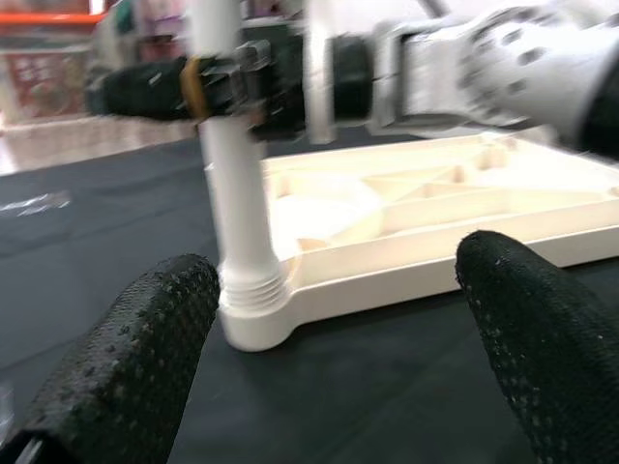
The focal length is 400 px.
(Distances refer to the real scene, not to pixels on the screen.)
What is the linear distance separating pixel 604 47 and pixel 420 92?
7.4 centimetres

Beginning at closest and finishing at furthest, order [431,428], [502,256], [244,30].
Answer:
[502,256] → [244,30] → [431,428]

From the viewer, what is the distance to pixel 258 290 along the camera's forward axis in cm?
27.3

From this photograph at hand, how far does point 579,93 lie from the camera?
15.8 cm

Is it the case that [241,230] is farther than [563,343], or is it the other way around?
[241,230]

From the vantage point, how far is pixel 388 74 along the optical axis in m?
0.199

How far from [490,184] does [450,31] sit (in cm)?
38.4

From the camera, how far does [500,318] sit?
8.1 cm

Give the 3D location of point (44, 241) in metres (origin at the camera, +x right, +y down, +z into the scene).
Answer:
(-0.312, 0.015, 0.451)

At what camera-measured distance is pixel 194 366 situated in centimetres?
8.4

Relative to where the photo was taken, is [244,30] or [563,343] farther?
[244,30]

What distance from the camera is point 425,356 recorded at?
27.8cm

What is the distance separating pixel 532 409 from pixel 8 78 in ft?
4.367

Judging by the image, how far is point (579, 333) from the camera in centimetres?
6.3

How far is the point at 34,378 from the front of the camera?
272 millimetres

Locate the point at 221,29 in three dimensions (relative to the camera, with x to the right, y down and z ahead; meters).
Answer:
(-0.047, -0.101, 0.199)

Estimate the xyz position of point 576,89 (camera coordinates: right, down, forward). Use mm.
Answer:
(106, -56, 159)

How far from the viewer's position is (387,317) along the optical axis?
312 mm

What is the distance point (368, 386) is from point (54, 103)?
3.978 feet

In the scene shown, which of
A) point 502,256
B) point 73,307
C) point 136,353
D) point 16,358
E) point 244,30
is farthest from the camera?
point 73,307

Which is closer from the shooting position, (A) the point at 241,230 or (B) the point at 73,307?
(A) the point at 241,230

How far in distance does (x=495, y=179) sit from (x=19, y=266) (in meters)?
0.584

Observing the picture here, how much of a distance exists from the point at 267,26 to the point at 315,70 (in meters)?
0.034
